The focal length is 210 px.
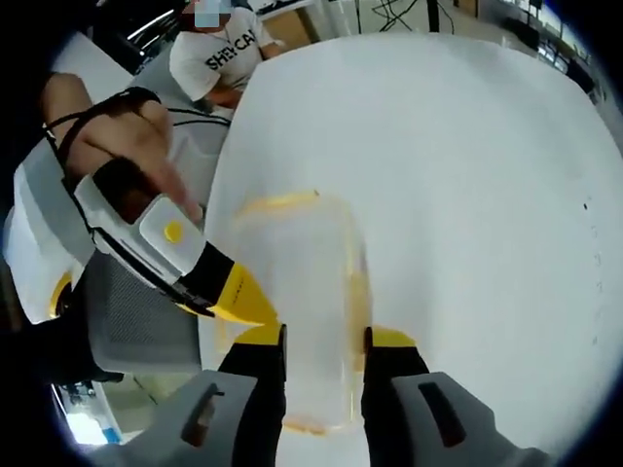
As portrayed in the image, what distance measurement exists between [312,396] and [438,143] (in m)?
0.317

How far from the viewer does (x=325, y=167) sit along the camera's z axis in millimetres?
232

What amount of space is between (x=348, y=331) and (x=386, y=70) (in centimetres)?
38.9

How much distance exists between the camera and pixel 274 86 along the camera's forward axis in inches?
12.86

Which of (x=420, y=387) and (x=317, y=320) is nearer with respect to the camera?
(x=420, y=387)

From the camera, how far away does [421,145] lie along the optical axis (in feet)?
0.660

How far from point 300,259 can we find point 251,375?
0.158m

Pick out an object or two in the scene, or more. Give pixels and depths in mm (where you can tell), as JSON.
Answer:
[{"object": "seated person", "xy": [220, 58]}, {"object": "container", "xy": [302, 282], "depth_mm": 207}]

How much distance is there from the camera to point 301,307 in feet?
0.660

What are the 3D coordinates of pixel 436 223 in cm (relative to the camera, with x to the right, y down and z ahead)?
(11.5, -1.3, 17.8)

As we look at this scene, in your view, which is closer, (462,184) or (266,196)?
(462,184)

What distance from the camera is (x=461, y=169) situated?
0.179 meters

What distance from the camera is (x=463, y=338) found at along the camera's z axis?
0.142m

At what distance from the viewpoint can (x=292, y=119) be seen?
275mm

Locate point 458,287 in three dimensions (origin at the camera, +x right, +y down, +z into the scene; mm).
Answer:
(130, 47, 157)

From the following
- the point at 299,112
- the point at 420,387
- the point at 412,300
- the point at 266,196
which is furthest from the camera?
the point at 299,112

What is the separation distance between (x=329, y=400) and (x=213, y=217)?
11.10 inches

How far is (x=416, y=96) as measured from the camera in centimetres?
22.0
